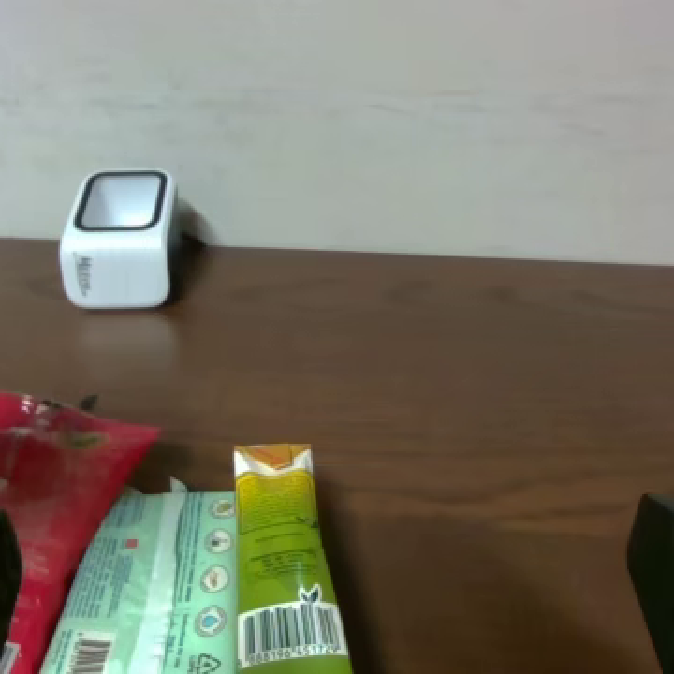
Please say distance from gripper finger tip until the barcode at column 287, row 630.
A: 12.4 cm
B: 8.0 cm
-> A
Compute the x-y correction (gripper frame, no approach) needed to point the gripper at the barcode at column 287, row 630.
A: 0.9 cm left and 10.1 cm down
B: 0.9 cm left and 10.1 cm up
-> A
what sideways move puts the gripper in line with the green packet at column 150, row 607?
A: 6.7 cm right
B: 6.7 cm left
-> B
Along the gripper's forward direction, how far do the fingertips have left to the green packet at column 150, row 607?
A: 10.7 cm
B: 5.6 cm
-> A
